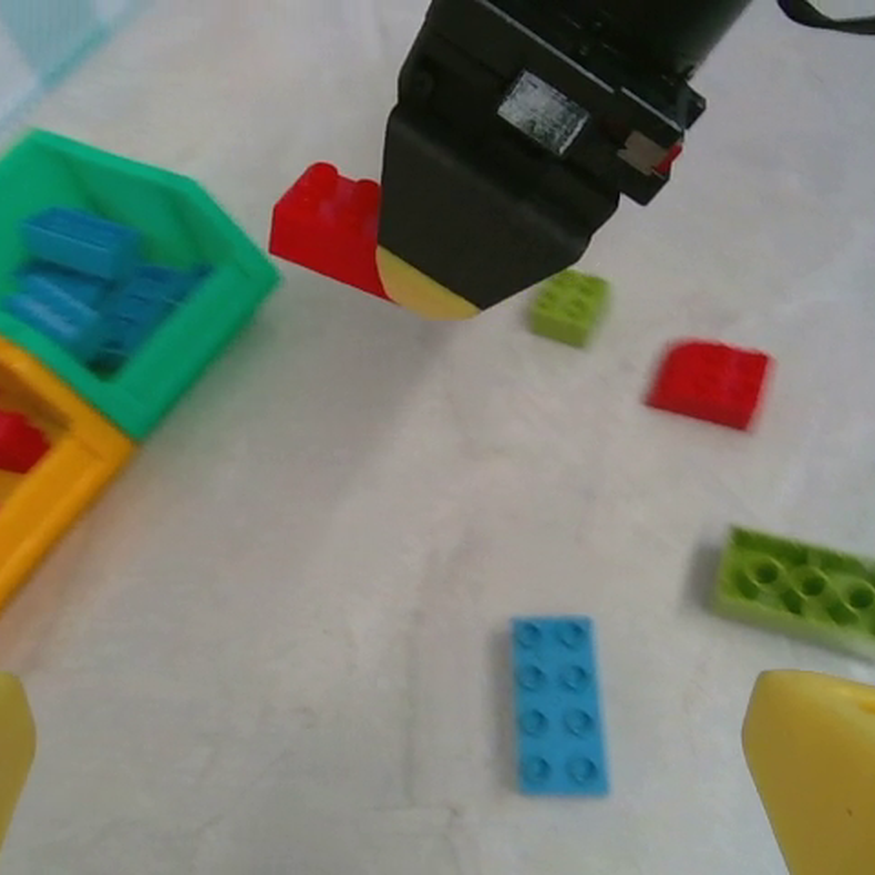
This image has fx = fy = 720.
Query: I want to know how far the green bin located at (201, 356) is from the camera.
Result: Roughly 36.8 cm.
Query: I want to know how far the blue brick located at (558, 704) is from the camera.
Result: Roughly 26.4 cm.
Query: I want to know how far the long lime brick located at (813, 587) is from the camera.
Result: Roughly 27.0 cm.
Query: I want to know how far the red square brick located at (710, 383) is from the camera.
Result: Roughly 31.8 cm.
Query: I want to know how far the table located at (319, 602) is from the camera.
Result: Roughly 32.3 cm.
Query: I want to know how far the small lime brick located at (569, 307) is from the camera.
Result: Roughly 35.2 cm.
